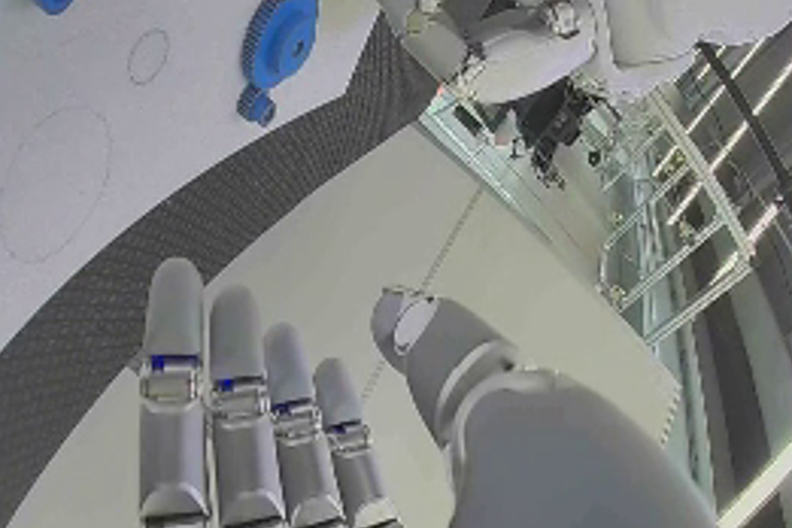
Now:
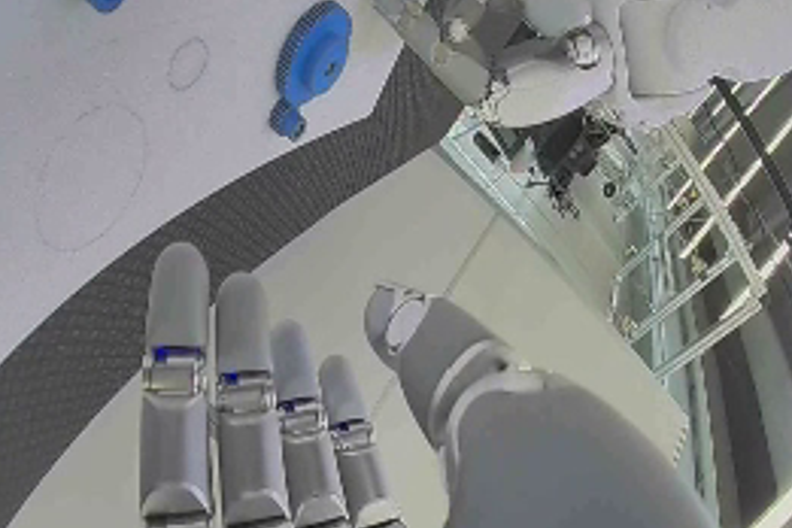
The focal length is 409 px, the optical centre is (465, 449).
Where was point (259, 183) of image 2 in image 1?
[232, 172]
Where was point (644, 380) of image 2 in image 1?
[636, 350]
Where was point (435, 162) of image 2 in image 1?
[414, 138]
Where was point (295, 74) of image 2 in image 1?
[262, 57]
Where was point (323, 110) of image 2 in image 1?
[293, 92]
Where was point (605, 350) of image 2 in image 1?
[597, 326]
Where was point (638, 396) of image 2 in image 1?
[632, 372]
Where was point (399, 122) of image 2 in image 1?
[374, 100]
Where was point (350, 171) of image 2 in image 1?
[327, 153]
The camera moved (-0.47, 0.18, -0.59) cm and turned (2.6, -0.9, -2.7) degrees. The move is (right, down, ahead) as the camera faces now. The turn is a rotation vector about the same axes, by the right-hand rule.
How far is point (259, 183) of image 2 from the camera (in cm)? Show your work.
Same point in image 1: (232, 172)
Lens distortion: too large to triangulate
Depth by eye ≈ 28.2 cm
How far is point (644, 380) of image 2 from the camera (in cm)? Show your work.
Same point in image 1: (636, 350)
Lens distortion: too large to triangulate
Depth by eye ≈ 118.0 cm
